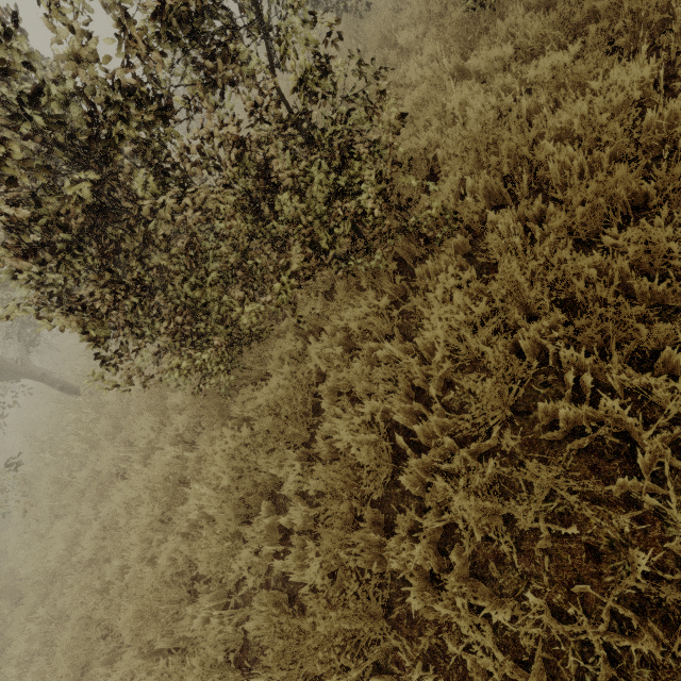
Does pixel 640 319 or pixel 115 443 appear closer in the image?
pixel 640 319

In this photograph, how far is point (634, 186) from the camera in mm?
2762

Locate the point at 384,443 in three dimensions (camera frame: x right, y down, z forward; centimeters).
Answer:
(40, 93, 308)

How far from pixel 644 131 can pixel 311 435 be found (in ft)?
14.3

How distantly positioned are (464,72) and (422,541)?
632 centimetres

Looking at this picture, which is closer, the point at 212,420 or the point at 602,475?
the point at 602,475

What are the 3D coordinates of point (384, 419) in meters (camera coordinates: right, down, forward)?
(0.46, 0.82, 3.54)

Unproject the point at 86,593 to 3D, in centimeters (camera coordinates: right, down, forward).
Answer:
(-365, 363, 489)

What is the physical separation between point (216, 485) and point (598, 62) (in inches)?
246

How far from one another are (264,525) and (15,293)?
24.0 ft

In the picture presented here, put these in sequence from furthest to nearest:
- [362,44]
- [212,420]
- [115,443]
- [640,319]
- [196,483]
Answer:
1. [362,44]
2. [115,443]
3. [212,420]
4. [196,483]
5. [640,319]

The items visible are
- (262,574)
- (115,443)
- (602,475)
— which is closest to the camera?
(602,475)

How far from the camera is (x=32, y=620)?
5770 mm

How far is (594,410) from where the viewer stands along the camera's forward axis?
2236mm

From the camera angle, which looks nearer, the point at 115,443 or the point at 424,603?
the point at 424,603

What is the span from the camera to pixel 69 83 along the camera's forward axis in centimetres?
171

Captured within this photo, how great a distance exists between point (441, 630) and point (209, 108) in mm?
4002

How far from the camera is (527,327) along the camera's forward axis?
2621mm

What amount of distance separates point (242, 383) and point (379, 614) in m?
3.32

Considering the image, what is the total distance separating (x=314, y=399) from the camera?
13.8 feet

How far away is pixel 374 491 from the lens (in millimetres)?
3021

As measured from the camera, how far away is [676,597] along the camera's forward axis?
1.72m

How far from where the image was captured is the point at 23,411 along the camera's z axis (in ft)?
43.7
